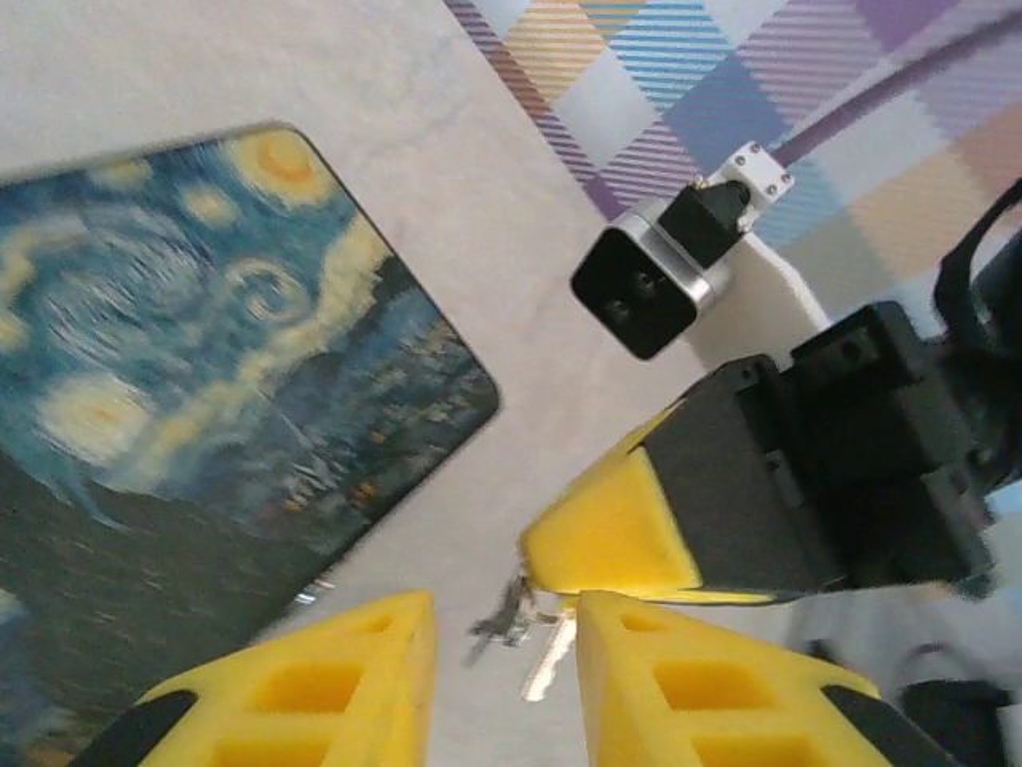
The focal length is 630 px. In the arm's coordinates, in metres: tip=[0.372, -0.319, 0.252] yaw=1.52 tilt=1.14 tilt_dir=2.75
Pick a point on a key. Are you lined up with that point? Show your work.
Key: at (514, 614)
Where the gripper would land if lowered straight down: (233, 709)
Error right in the image ≈ 0.042 m
Error up in the image ≈ 0.016 m
Image right, in the arm's axes = (cos(yaw), sin(yaw)) = (cos(1.52), sin(1.52)) = (0.051, 0.999)
Image up, in the arm's axes = (-sin(yaw), cos(yaw)) = (-0.999, 0.051)
Move = error right · image right + error up · image up = 0.042 · (0.051, 0.999) + 0.016 · (-0.999, 0.051) = (-0.014, 0.043) m
Goal = tip + move = (0.372, -0.319) + (-0.014, 0.043) = (0.358, -0.276) m
Length of the move = √((-0.014)² + 0.043²) = 0.045 m
Lined up (within 0.02 m)? 0.045 ≥ 0.02, so no
